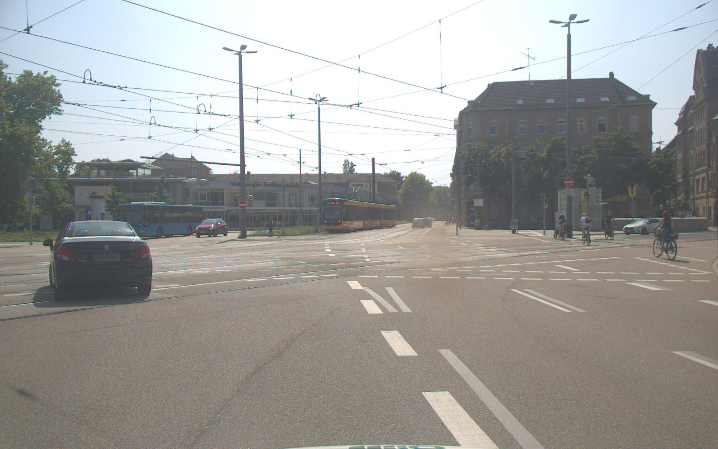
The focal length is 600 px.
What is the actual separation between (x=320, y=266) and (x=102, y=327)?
10.2m

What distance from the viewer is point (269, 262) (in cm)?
2008

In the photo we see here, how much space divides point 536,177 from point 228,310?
71315 mm

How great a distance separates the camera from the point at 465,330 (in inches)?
338

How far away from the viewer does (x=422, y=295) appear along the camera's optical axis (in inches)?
468

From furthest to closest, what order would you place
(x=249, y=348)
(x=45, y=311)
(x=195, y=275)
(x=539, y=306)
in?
(x=195, y=275)
(x=539, y=306)
(x=45, y=311)
(x=249, y=348)

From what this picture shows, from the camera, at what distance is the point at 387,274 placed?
1560 centimetres

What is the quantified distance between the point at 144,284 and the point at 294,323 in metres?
3.65

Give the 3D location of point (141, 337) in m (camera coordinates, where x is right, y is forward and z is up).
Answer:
(-2.84, 7.67, -1.41)

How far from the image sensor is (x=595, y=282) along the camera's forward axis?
14.4m

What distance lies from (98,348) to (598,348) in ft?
19.8

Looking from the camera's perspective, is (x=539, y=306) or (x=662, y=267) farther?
(x=662, y=267)

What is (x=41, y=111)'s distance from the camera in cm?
6455

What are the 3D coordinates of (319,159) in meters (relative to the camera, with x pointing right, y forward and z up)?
(-5.12, 68.21, 6.65)

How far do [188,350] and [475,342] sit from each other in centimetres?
353

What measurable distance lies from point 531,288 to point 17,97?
2588 inches

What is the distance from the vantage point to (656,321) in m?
9.36

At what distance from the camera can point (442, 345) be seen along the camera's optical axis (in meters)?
7.54

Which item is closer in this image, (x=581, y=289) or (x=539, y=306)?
(x=539, y=306)

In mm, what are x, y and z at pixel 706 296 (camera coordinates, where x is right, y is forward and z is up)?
(7008, 12395, -1477)

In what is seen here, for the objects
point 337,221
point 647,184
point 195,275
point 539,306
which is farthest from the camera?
point 647,184

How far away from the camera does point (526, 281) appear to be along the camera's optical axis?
1465 cm

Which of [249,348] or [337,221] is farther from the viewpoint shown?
[337,221]
